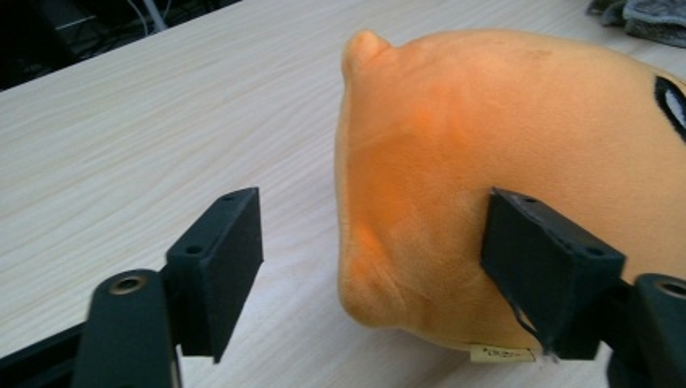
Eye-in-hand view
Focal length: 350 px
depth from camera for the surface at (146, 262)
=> The surface at (146, 262) sits about 206 mm away.
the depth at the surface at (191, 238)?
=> About 74 mm.
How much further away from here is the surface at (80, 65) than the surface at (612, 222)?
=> It's 280 mm farther away.
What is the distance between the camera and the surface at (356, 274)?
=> Estimated at 94 mm.
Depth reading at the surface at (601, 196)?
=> The depth is 93 mm.
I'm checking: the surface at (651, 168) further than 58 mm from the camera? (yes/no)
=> yes
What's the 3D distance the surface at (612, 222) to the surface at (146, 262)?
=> Just about 222 mm.
